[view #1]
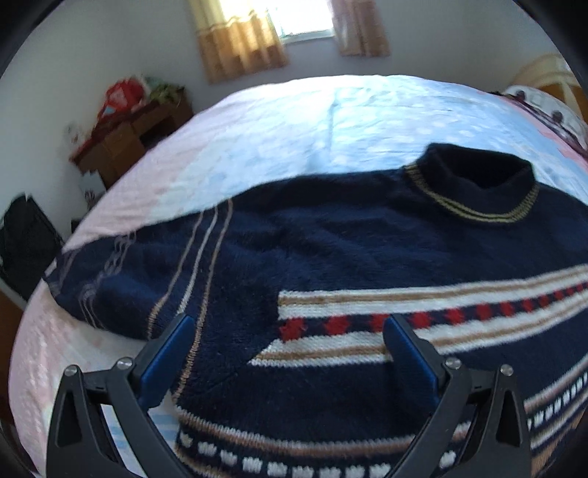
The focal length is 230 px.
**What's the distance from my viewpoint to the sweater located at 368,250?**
Approximately 161 millimeters

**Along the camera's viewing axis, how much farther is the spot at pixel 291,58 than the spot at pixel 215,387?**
Approximately 1231 millimeters

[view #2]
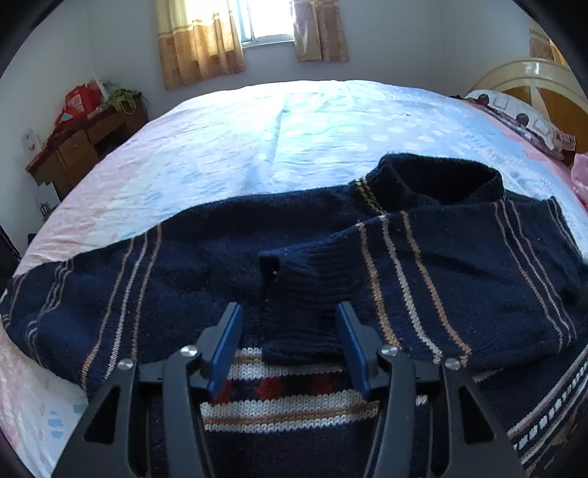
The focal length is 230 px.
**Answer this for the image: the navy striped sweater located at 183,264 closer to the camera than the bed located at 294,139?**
Yes

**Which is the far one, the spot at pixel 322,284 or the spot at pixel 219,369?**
The spot at pixel 322,284

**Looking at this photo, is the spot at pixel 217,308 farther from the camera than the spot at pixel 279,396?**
Yes

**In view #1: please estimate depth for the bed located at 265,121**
Approximately 443 millimeters

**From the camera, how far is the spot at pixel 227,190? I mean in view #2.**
Approximately 234 millimeters

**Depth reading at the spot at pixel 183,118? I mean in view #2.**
Approximately 566 millimeters

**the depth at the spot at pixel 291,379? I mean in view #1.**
Approximately 112 millimeters

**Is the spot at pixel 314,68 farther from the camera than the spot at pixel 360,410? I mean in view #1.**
Yes

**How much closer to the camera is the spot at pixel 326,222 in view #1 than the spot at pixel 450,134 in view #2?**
139 millimeters

